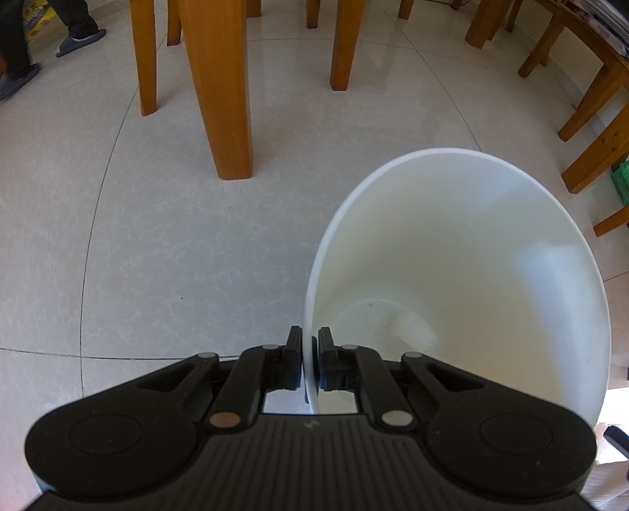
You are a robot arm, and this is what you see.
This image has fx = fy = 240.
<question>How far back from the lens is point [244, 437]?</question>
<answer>4.5 centimetres</answer>
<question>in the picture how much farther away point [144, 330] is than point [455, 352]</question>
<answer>6.2 centimetres</answer>
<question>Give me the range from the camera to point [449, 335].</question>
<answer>23.0 centimetres</answer>
